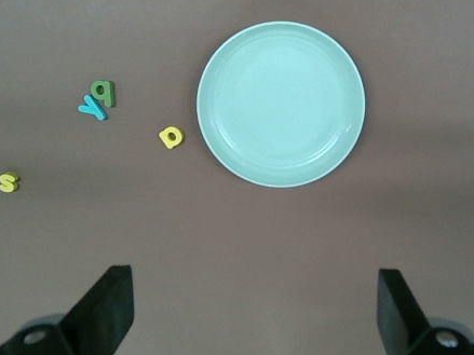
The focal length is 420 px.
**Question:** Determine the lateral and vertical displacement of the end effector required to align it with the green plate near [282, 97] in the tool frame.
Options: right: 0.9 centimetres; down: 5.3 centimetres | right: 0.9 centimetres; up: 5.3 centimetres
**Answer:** right: 0.9 centimetres; up: 5.3 centimetres

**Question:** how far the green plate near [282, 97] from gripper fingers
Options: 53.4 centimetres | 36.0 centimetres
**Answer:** 36.0 centimetres

